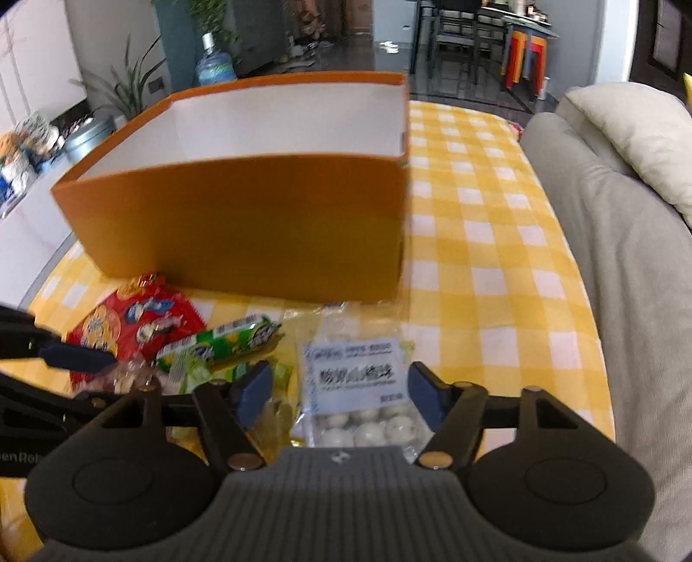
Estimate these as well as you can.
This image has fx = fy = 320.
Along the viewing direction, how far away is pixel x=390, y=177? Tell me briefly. 151 millimeters, roughly.
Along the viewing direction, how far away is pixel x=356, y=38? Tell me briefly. 3798 millimeters, roughly.
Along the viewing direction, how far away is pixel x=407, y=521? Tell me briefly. 41 millimeters, roughly.
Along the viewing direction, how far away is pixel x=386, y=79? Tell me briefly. 280 millimeters, roughly.
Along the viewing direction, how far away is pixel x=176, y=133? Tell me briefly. 352 millimeters, roughly.
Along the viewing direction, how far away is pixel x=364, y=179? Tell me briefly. 154 millimeters, roughly.
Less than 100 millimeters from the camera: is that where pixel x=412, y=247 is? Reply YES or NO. NO
